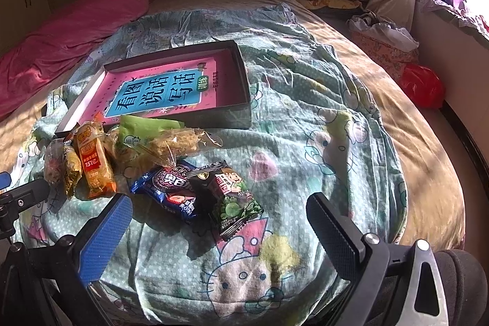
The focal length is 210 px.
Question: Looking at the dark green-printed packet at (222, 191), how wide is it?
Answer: 4.4 cm.

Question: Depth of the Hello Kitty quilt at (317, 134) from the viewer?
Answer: 24.7 cm.

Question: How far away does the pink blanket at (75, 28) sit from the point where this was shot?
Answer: 62.5 cm.

